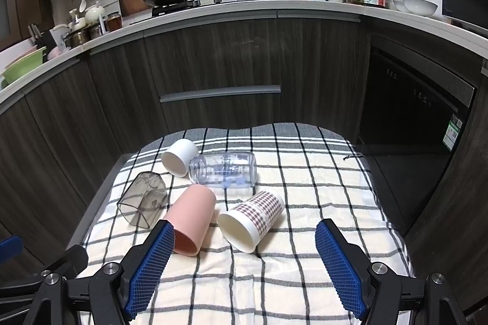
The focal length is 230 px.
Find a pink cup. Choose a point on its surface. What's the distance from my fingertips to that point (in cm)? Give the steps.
Where the fingertips would meet: pixel (246, 225), depth ≈ 12.9 cm
Pink cup: pixel (191, 218), depth ≈ 32.3 cm
Forward = object depth − fingertip depth = 32.3 − 12.9 = 19.4 cm
Right of the fingertips ≈ -8.0 cm
Down from the fingertips ≈ 4.5 cm
Total distance = √(forward² + right² + down²) = √(19.4² + (-8.0)² + 4.5²) = 21.5 cm
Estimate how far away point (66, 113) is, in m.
0.814
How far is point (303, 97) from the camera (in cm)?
100.4
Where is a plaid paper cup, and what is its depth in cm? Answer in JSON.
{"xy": [252, 218], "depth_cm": 31.3}
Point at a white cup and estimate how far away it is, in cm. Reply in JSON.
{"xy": [179, 156], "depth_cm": 45.2}
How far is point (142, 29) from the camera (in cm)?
79.8
